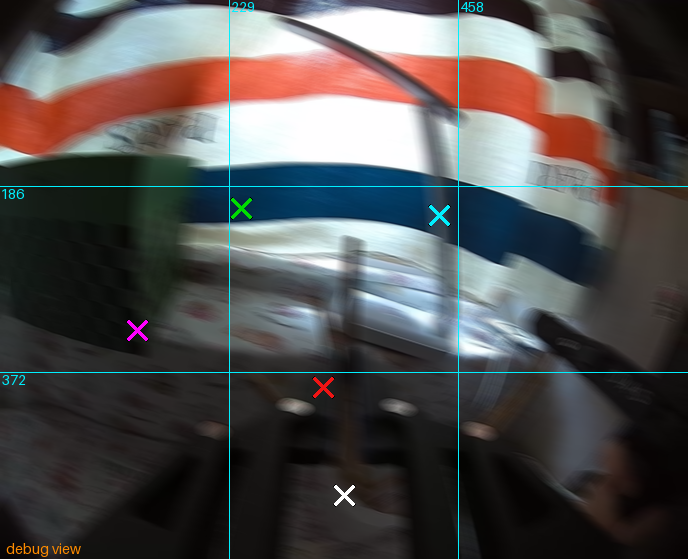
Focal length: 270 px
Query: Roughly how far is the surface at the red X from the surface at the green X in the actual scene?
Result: 23.4 centimeters
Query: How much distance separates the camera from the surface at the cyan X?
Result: 22.9 centimeters
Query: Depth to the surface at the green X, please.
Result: 26.2 centimeters
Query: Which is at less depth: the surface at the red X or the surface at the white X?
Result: the surface at the red X
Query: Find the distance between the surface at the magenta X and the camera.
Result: 13.5 centimeters
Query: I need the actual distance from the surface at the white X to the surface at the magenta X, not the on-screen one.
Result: 17.8 centimeters
